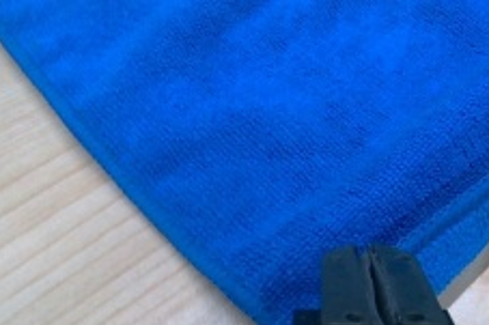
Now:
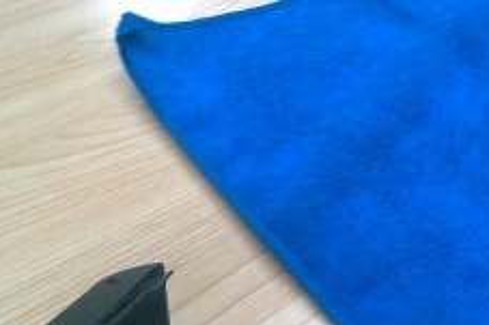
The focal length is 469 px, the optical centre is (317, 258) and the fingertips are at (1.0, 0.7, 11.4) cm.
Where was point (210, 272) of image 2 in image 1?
[23, 163]
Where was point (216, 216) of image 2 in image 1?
[34, 112]
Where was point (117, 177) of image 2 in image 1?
out of view
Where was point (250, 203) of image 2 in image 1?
[65, 97]
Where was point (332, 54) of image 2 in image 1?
out of view
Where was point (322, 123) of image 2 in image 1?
[152, 16]
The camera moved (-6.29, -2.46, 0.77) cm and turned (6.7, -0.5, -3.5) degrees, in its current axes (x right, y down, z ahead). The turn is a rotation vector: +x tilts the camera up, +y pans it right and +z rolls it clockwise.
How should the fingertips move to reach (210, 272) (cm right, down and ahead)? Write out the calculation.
Match in image 1: (23, 163)
Lens distortion: small
Without the rotation = (23, 163) rotated by (-6.7, 0.5, 3.5) degrees = (39, 202)
Parallax in x = 39 - 210 = -171 px
Pixels from centre = 39 - 317 = -278 px
Depth = (focal length * move right - pixels from centre * move ahead) / parallax = (469 * (-6.29) - (-278) * 0.77) / (-171) = (-2950.01 - (-214.06)) / (-171) = -2735.95 / (-171) = 16.0 cm
Right of the camera = (x - centre x) * depth / focal length = (210 - 317) * 16.0 / 469 = -3.7 cm
Down from the camera = (y - centre y) * depth / focal length = (272 - 258) * 16.0 / 469 = 0.5 cm
From the fingertips = (right, down, depth) - fingertips = (-3.7, 0.5, 16.0) - (1.0, 0.7, 11.4) = (-4.7, -0.2, 4.6) cm
Is that point where the fingertips would close? no
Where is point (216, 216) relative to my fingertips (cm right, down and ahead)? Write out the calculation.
Match in image 1: (34, 112)
Lens distortion: small
Without the rotation = (34, 112) rotated by (-6.7, 0.5, 3.5) degrees = (56, 155)
Parallax in x = 56 - 216 = -160 px
Pixels from centre = 56 - 317 = -261 px
Depth = (focal length * move right - pixels from centre * move ahead) / parallax = (469 * (-6.29) - (-261) * 0.77) / (-160) = (-2950.01 - (-200.97)) / (-160) = -2749.04 / (-160) = 17.2 cm
Right of the camera = (x - centre x) * depth / focal length = (216 - 317) * 17.2 / 469 = -3.7 cm
Down from the camera = (y - centre y) * depth / focal length = (216 - 258) * 17.2 / 469 = -1.5 cm
From the fingertips = (right, down, depth) - fingertips = (-3.7, -1.5, 17.2) - (1.0, 0.7, 11.4) = (-4.7, -2.2, 5.8) cm
Is that point where the fingertips would close? no
